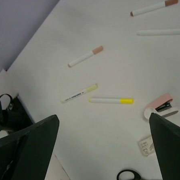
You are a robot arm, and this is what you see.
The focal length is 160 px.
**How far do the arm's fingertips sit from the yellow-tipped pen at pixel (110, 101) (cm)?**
around 24.8 cm

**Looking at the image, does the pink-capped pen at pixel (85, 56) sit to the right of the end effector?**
no

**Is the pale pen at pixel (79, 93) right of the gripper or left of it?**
left

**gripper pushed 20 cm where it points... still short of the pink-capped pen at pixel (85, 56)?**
yes

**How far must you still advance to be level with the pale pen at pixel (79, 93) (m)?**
around 0.215 m

